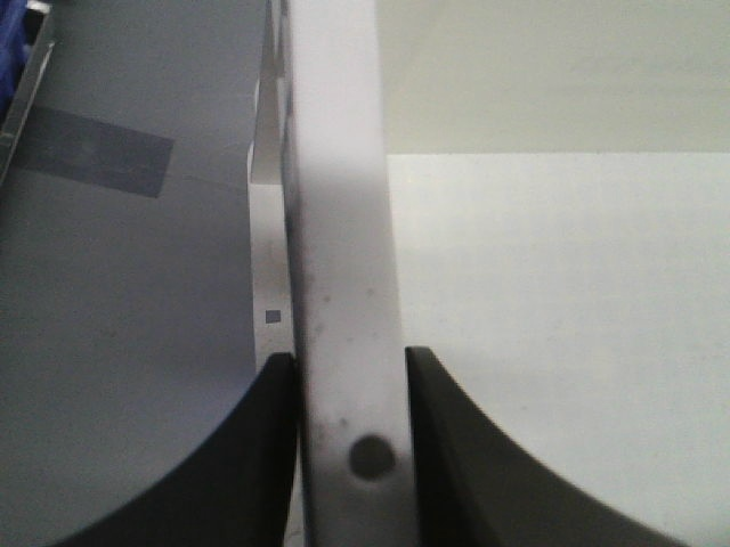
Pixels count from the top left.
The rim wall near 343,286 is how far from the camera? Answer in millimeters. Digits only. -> 93
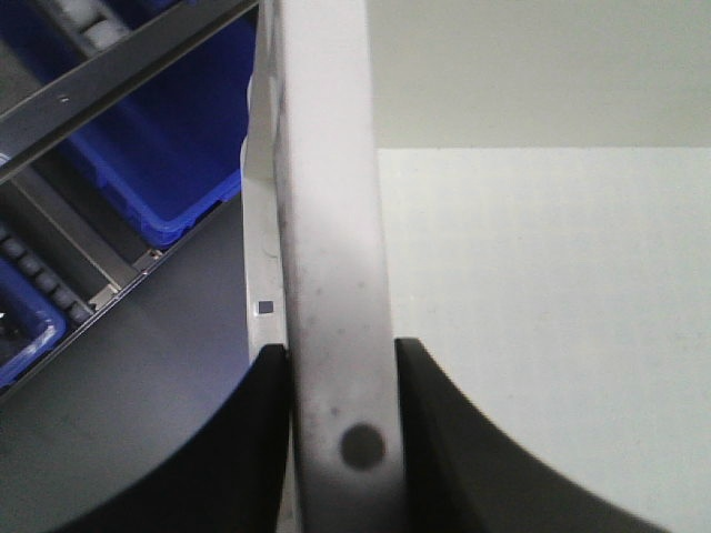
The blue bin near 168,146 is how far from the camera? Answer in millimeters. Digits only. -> 1151
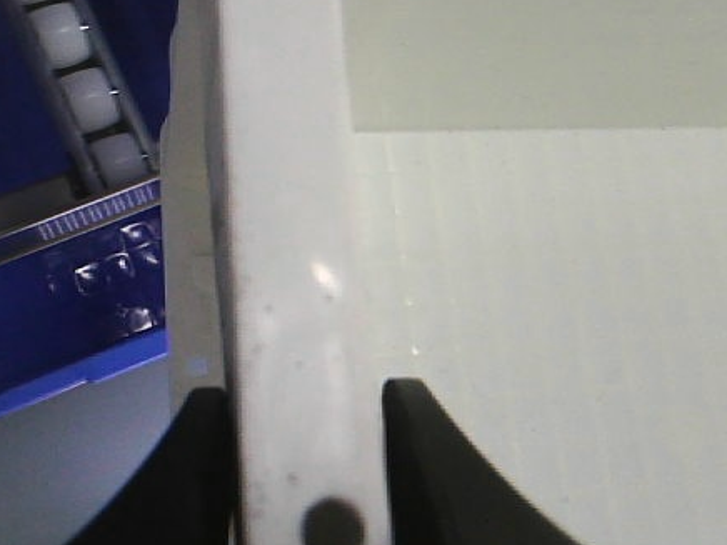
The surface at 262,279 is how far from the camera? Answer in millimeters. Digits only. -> 98
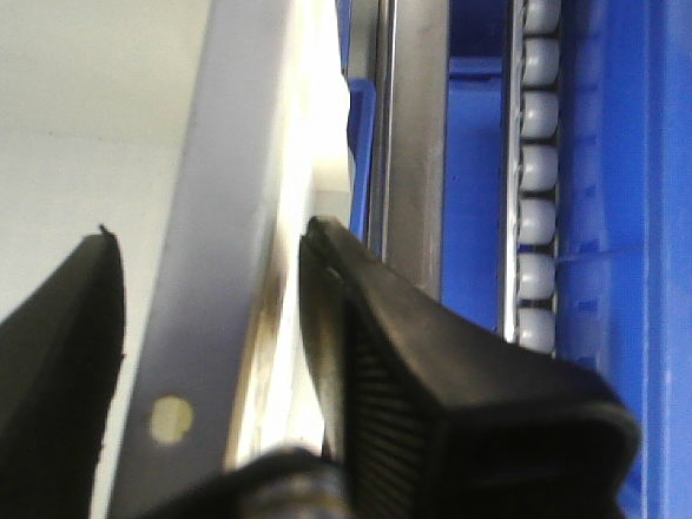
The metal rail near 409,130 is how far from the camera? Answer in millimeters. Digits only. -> 333
